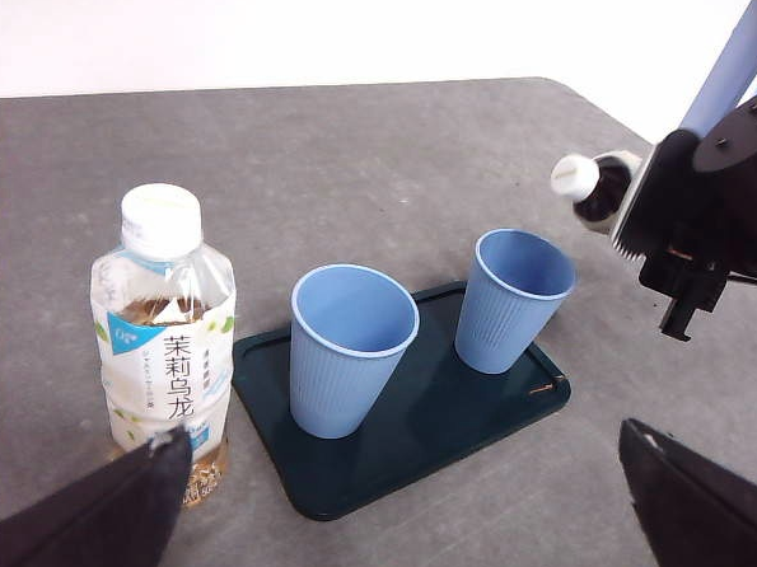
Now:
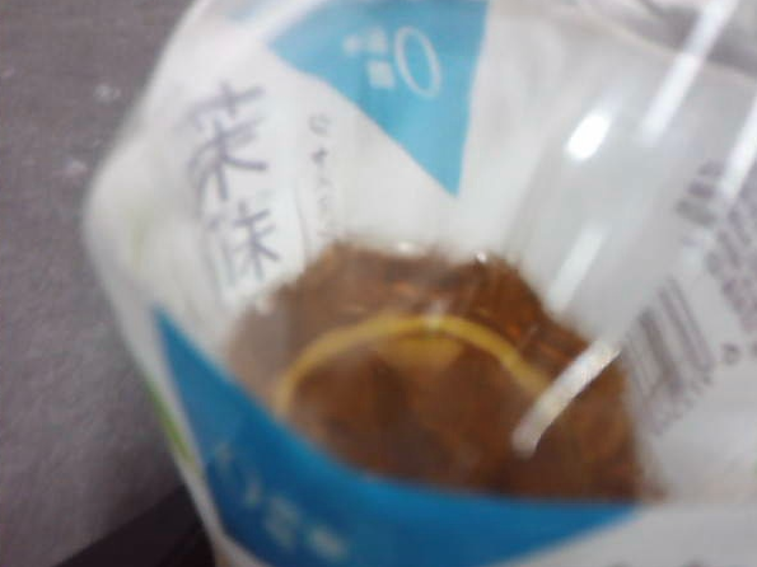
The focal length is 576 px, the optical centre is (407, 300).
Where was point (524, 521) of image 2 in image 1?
moved
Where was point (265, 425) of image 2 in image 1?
moved
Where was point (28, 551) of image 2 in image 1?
out of view
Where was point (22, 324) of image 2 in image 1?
out of view
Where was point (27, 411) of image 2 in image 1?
out of view
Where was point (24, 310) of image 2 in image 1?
out of view
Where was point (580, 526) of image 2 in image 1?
on the gripper
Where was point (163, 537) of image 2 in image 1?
on the gripper
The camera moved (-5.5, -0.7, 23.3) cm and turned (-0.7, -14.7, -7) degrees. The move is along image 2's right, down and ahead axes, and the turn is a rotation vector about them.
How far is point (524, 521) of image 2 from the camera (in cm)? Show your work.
In image 1: it moved, so can't triangulate
Estimated depth ≈ 11.1 cm
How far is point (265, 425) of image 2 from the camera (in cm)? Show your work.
In image 1: it moved, so can't triangulate
Estimated depth ≈ 12.6 cm
